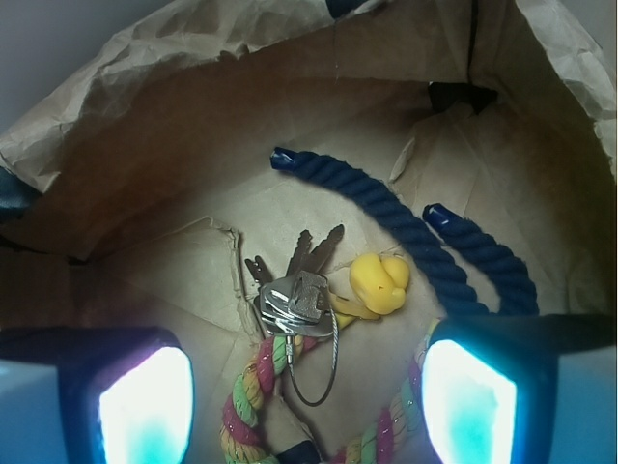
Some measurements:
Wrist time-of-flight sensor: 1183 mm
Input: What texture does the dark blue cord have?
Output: Twisted, like rope
Input: Relative to point [162, 49], how far back does point [257, 203] sit? Roughly is fine. Spell it out.
Output: Three inches.
Input: need distance the duck seen at [380, 282] to point [83, 275]
Roughly is fine. Spell it out.
Output: Seven inches.
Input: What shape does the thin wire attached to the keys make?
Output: The thin wire forms a rounded loop.
Input: How far does point [83, 275] lie from the point of view of this shot? Roughly is fine. Spell it out.
Output: Seven inches.
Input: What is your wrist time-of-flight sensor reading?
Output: 1183 mm
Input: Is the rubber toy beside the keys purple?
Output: No, it's yellow.
Input: Estimate how far from the lens the duck seen at [380, 282] is. Roughly is fine. Spell it out.
Output: Six inches.
